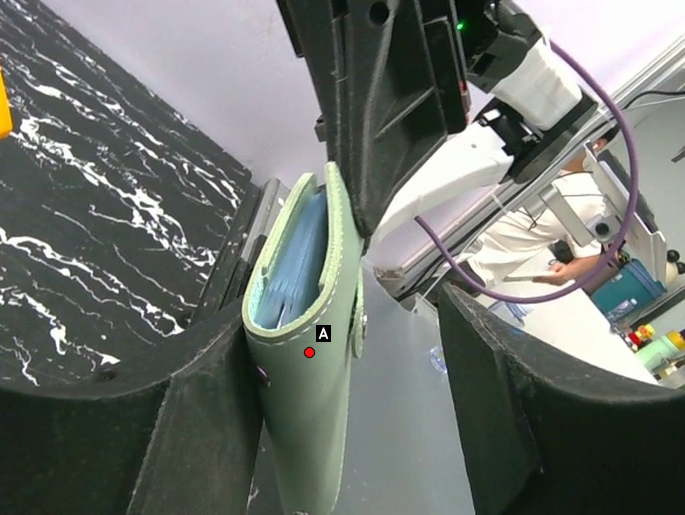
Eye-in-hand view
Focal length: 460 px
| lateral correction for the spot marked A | left |
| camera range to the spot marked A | 111 mm |
